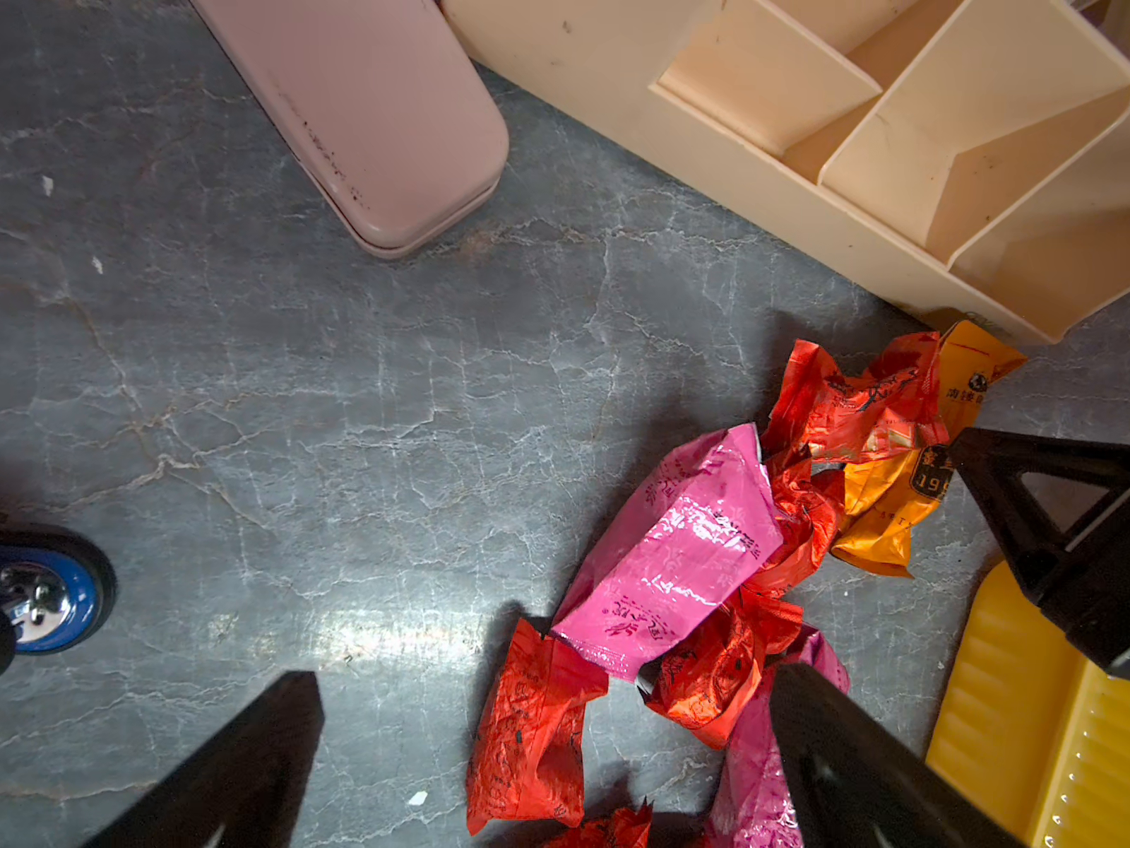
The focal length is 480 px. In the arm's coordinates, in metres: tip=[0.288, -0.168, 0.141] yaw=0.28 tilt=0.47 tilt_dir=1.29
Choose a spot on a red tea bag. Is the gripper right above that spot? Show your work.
Red tea bag: at (526, 779)
Spot straight below the gripper: (474, 515)
Offset right in the picture ≈ 0.016 m
Offset up in the picture ≈ -0.099 m
Picture right, in the arm's axes = (cos(yaw), sin(yaw)) = (cos(0.28), sin(0.28)) = (0.961, 0.276)
Picture up, in the arm's axes = (-sin(yaw), cos(yaw)) = (-0.276, 0.961)
Move = offset right × picture right + offset up × picture up = 0.016 × (0.961, 0.276) + (-0.099) × (-0.276, 0.961) = (0.043, -0.091) m
Goal = tip + move = (0.288, -0.168) + (0.043, -0.091) = (0.331, -0.259) m
Length of the move = √(0.043² + (-0.091)²) = 0.101 m
Lined up (within 0.02 m)? 0.101 ≥ 0.02, so no
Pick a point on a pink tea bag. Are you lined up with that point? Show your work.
Pink tea bag: at (691, 537)
Spot straight below the gripper: (474, 515)
Offset right in the picture ≈ 0.083 m
Offset up in the picture ≈ -0.003 m
Picture right, in the arm's axes = (cos(yaw), sin(yaw)) = (cos(0.28), sin(0.28)) = (0.961, 0.276)
Picture up, in the arm's axes = (-sin(yaw), cos(yaw)) = (-0.276, 0.961)
Move = offset right × picture right + offset up × picture up = 0.083 × (0.961, 0.276) + (-0.003) × (-0.276, 0.961) = (0.081, 0.020) m
Goal = tip + move = (0.288, -0.168) + (0.081, 0.020) = (0.369, -0.148) m
Length of the move = √(0.081² + 0.020²) = 0.083 m
Lined up (within 0.02 m)? 0.083 ≥ 0.02, so no
